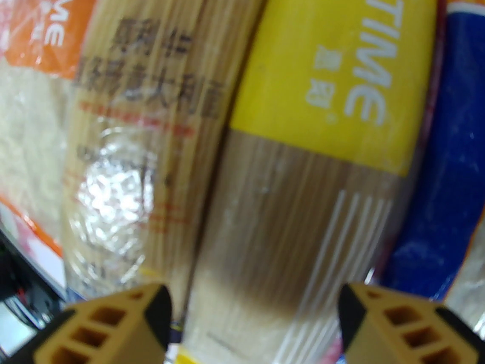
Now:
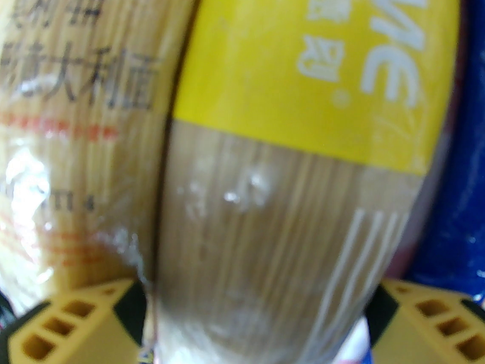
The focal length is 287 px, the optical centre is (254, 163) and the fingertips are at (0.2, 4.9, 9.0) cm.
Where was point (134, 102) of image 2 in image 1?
[207, 113]
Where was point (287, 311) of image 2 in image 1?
[294, 261]
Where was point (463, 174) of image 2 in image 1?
[431, 179]
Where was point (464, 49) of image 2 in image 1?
[437, 83]
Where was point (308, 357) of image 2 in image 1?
[303, 314]
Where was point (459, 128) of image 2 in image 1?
[429, 145]
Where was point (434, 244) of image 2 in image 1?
[409, 234]
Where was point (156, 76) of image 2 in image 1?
[222, 97]
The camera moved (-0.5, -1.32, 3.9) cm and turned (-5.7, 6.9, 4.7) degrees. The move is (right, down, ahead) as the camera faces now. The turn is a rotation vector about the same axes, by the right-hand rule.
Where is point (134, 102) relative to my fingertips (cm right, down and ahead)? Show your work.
In image 1: (207, 113)
Lens distortion: too large to triangulate
Depth by eye: about 7.0 cm
Right of the camera: about -3.2 cm
Down from the camera: about -1.6 cm
Offset = (right, down, depth) - fingertips = (-3.2, -1.6, 7.0) - (0.2, 4.9, 9.0) = (-3.4, -6.5, -2.0) cm
Would the fingertips close on that exact spot? no
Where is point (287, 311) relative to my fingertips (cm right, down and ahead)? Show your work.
In image 1: (294, 261)
Lens distortion: too large to triangulate
Depth by eye: about 7.1 cm
Right of the camera: about 0.9 cm
Down from the camera: about 4.1 cm
Offset = (right, down, depth) - fingertips = (0.9, 4.1, 7.1) - (0.2, 4.9, 9.0) = (0.7, -0.8, -1.9) cm
Would the fingertips close on that exact spot? maybe
